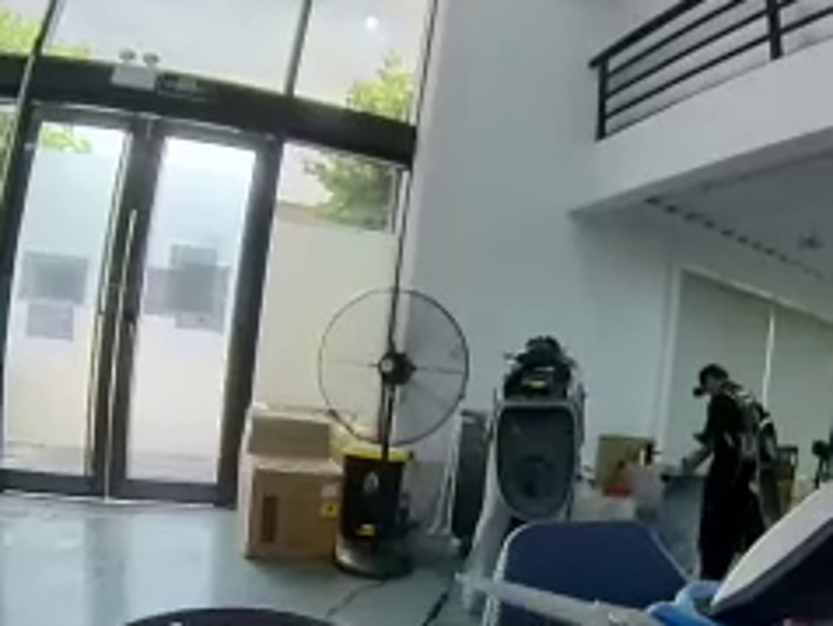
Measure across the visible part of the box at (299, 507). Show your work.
Actual size ~ 53.0 cm
Endpoints: (239, 507), (337, 507)
Apparent size = 337 - 239 = 98 px
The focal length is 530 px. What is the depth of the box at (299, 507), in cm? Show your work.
Depth = focal length * actual size / apparent size = 530 * 53.0 / 98 = 286.6 cm
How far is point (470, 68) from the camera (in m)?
3.731
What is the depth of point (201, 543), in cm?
279.3
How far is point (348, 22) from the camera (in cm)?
360.0
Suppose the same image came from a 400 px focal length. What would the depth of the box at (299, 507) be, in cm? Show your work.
Depth = focal length * actual size / apparent size = 400 * 53.0 / 98 = 216.3 cm
